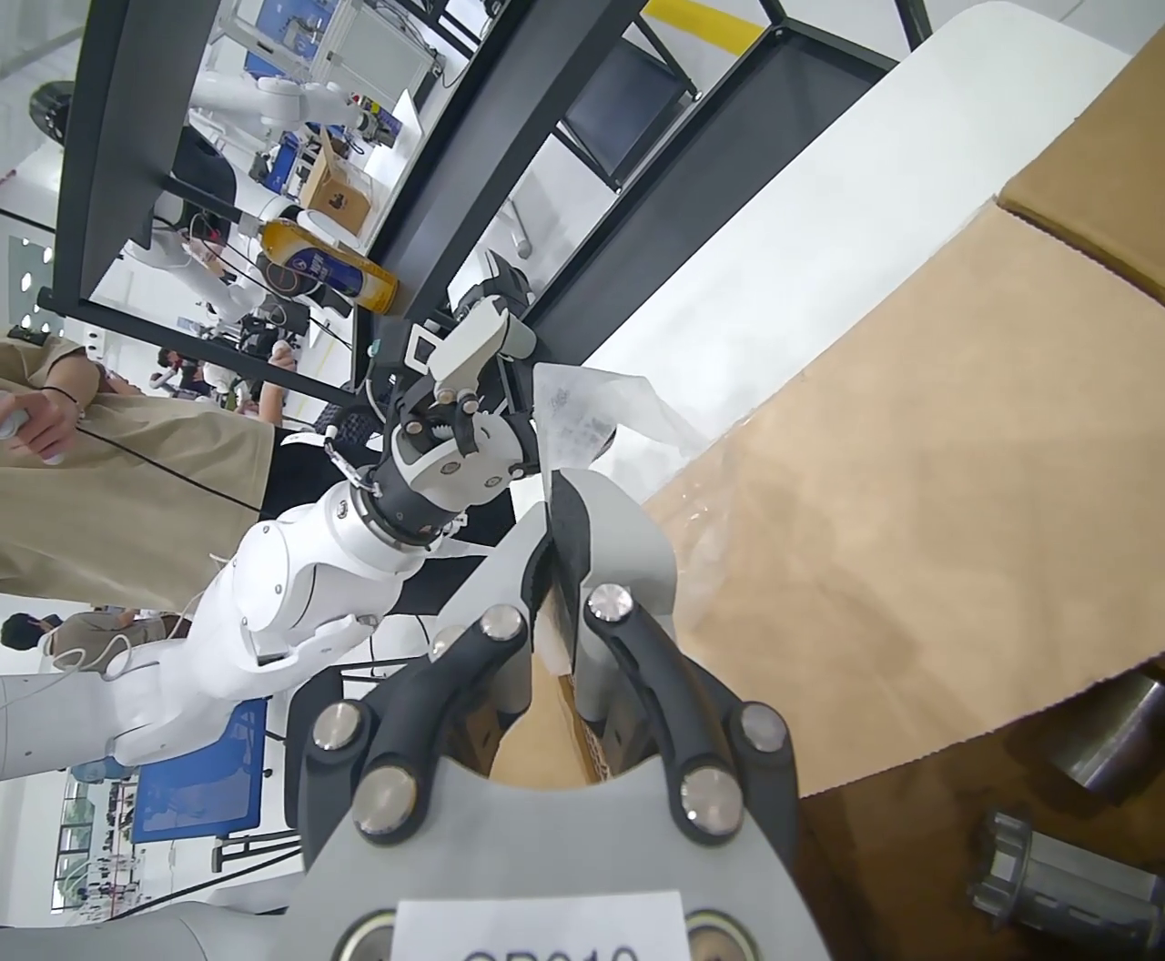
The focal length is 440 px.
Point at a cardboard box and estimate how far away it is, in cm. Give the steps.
Position in the image: (338, 188)
Opposite edges: (311, 169), (370, 201)
Span in pixels = sqrt((370 - 311)^2 + (201 - 169)^2) = 67 px
Real span: about 20.4 cm
Depth = focal length * real span / span in pixels = 440 * 20.4 / 67 = 134.0 cm
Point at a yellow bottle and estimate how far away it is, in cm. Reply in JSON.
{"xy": [288, 245], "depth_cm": 56.5}
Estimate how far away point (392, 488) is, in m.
0.260
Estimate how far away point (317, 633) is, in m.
0.305
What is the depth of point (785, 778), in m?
0.064
